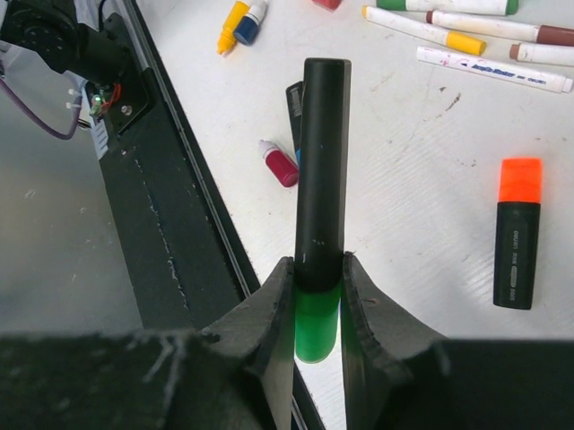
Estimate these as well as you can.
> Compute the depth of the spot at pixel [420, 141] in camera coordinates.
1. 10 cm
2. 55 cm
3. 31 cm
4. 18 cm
3. 31 cm
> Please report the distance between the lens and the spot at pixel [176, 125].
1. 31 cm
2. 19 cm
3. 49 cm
3. 49 cm
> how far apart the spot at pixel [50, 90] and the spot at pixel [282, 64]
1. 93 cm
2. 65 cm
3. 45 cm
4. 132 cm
3. 45 cm
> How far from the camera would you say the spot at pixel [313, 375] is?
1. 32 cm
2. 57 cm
1. 32 cm
